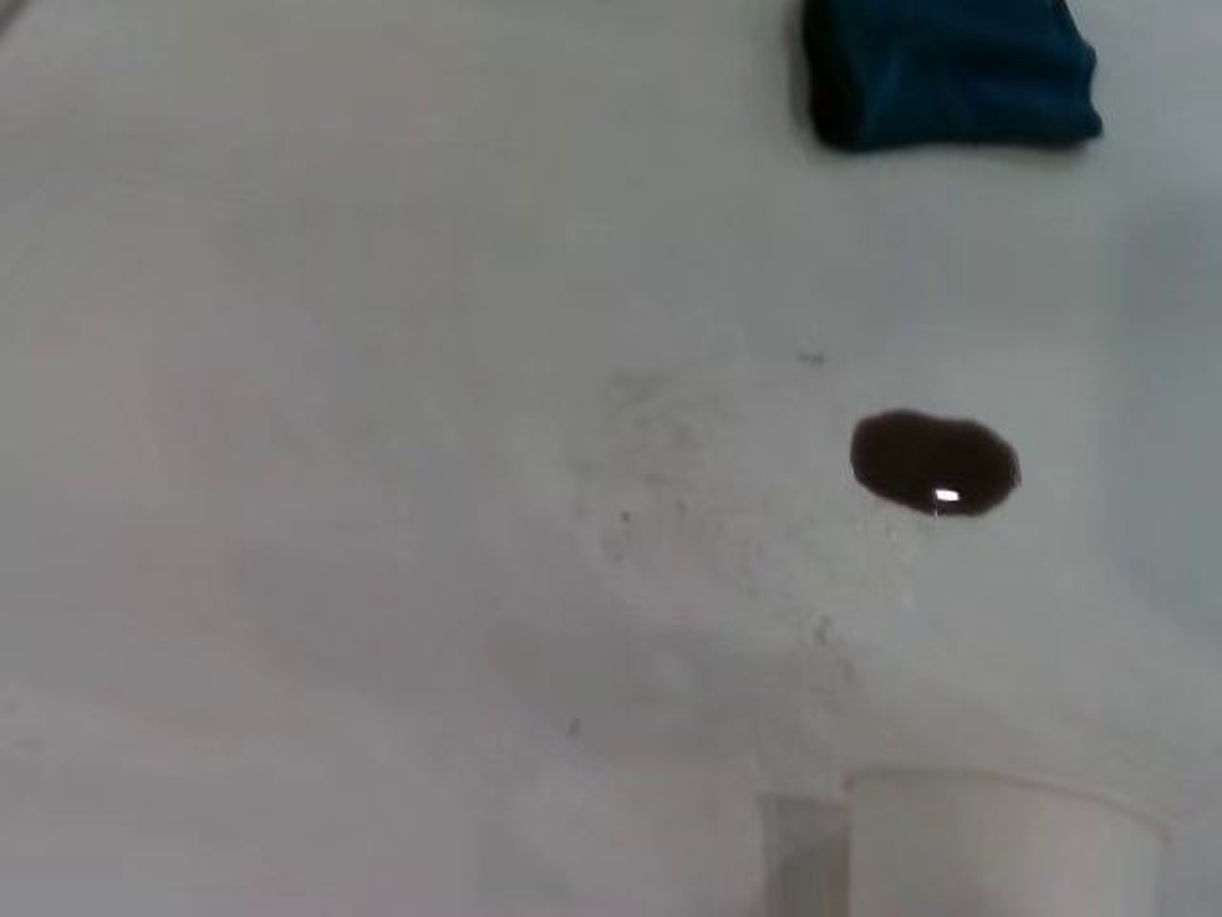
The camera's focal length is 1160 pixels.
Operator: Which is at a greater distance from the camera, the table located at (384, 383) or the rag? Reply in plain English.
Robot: Of the table and the rag, the camera is farther from the rag.
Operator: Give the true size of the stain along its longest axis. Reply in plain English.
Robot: The estimated length of the stain is 5.4 cm.
